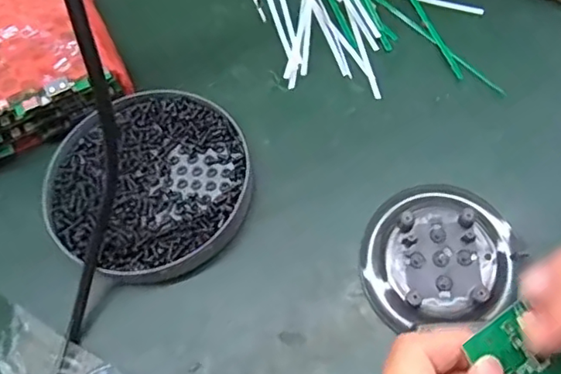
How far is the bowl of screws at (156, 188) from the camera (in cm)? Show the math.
Opposite edges: (43, 186), (250, 186)
Real size ≈ 12.4 cm
Apparent size = 250 − 43 = 207 px
Focal length ≈ 560 px
Distance from the camera = focal length × real size ÷ apparent size = 560 × 12.4 ÷ 207 = 33.5 cm
